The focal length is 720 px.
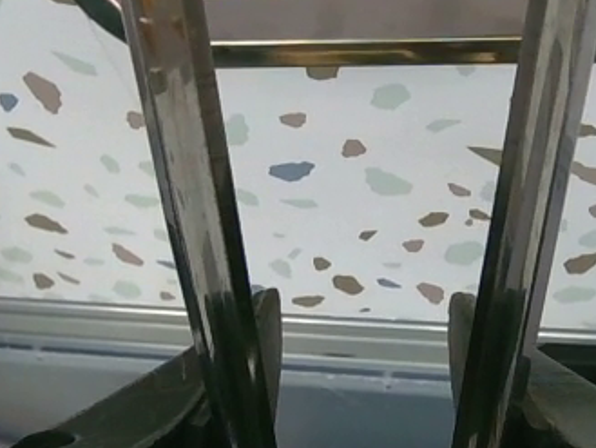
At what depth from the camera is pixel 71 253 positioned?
0.373 m

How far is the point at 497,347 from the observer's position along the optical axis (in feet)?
0.266

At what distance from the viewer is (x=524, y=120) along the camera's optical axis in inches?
2.50

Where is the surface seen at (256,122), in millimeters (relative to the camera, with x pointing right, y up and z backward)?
(-14, 36, -259)

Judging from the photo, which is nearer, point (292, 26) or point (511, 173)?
point (511, 173)

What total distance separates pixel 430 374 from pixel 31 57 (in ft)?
0.898

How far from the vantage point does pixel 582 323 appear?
335 millimetres

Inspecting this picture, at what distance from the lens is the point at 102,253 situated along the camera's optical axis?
36.6cm

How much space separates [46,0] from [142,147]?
0.070 metres

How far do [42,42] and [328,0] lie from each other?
0.339 ft

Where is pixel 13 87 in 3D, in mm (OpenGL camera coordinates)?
(-103, 49, -269)

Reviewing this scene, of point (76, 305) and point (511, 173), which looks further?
point (76, 305)

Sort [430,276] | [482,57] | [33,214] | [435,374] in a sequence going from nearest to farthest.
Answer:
[482,57]
[430,276]
[33,214]
[435,374]

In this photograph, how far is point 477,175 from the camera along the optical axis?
258 mm

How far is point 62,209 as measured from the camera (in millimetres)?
338

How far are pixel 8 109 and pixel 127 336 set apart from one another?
7.99 inches

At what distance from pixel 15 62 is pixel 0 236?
141mm

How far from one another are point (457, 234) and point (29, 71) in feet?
0.569

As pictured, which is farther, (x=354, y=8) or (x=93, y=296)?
(x=93, y=296)

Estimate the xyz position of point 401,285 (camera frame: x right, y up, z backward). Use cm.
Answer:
(5.0, -2.9, -33.7)

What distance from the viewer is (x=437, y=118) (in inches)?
9.35

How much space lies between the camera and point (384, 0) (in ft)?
0.646

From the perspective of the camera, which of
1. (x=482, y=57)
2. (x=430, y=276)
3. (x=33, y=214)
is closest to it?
(x=482, y=57)
